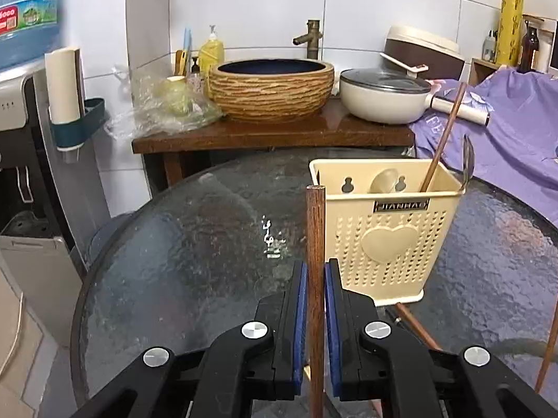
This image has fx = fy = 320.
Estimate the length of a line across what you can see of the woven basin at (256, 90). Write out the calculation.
Actual size ≈ 35.1 cm
Edges: (209, 90), (331, 90)
Apparent size = 331 - 209 = 122 px
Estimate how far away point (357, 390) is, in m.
0.07
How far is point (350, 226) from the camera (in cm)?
28.1
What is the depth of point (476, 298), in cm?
36.0
